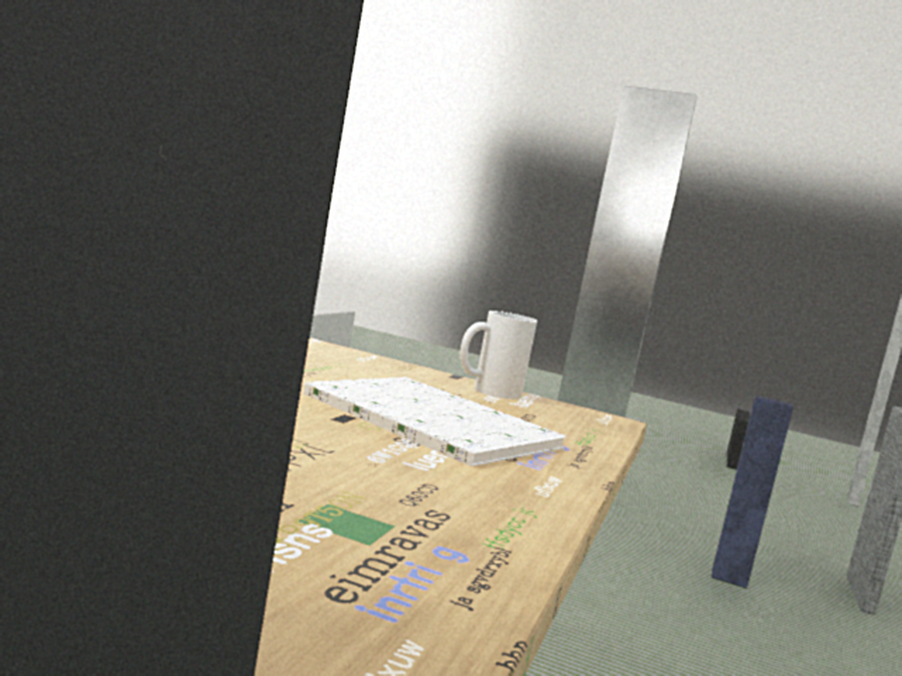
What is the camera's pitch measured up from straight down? ~82°
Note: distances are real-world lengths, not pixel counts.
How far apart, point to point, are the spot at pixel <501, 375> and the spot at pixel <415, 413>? ~0.25 metres
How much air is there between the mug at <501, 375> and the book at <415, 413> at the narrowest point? ~0.08 metres
